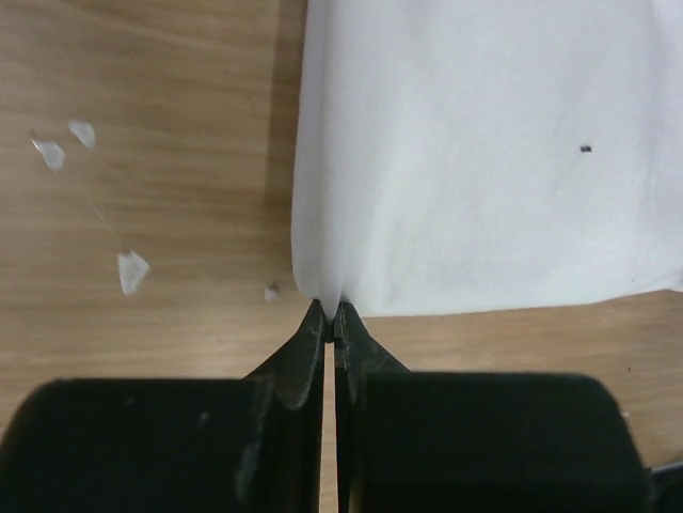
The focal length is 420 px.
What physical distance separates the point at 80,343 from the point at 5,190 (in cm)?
5.7

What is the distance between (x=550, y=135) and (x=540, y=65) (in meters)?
0.026

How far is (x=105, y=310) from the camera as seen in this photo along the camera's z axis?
13.9 cm

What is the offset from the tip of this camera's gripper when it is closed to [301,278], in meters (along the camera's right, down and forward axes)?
(-0.011, -0.011, 0.001)

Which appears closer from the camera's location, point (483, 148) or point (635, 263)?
point (483, 148)

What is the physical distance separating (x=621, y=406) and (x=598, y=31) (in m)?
0.275

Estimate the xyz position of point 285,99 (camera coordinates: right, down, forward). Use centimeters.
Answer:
(-1.6, -4.5, 11.9)

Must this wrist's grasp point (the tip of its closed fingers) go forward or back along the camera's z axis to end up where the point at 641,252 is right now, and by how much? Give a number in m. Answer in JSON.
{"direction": "forward", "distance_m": 0.044}

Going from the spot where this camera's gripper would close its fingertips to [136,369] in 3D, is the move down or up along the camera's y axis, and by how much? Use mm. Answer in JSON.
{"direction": "down", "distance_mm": 23}

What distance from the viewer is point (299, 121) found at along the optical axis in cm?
12.3

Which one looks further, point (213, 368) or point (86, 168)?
point (213, 368)

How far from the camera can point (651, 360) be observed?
0.275 metres

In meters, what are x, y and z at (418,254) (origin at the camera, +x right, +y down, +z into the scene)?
(0.029, -0.001, 0.158)

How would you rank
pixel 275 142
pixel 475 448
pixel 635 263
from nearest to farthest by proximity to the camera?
pixel 475 448, pixel 275 142, pixel 635 263

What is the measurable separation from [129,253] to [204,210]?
0.027m

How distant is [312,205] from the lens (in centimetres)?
13.7

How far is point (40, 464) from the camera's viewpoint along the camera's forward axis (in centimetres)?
2.9

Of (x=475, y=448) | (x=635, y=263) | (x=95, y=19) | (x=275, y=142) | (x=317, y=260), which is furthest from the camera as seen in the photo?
(x=635, y=263)

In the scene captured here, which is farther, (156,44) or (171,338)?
(171,338)

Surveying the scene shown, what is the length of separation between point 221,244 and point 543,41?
0.121 meters

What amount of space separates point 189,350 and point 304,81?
0.104 meters

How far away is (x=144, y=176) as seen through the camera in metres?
0.119

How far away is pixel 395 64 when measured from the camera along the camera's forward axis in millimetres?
121

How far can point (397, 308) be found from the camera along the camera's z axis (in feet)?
0.549

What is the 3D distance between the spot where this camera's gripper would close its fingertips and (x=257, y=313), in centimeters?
3.0

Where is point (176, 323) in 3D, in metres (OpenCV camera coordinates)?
(-0.059, 0.023, 0.150)

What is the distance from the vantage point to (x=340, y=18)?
111 millimetres
